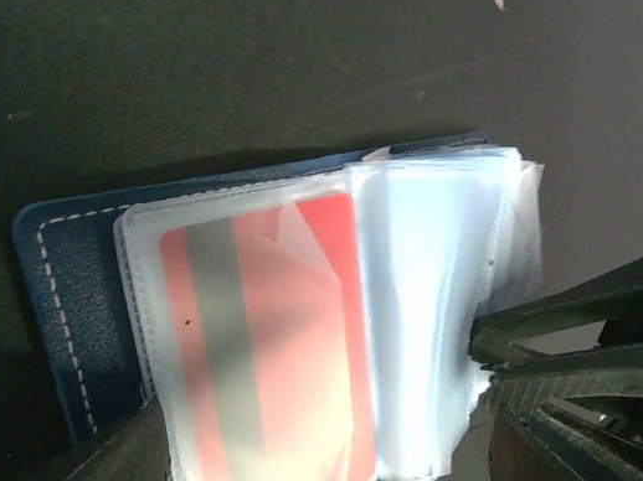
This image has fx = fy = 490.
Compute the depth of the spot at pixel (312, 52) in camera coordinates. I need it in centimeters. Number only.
12.8
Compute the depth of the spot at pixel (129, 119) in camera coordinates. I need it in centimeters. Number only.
9.7
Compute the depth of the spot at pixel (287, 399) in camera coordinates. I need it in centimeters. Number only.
11.4
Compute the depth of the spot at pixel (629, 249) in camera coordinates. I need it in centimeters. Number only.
33.0
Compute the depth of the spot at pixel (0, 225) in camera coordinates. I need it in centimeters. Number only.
8.3
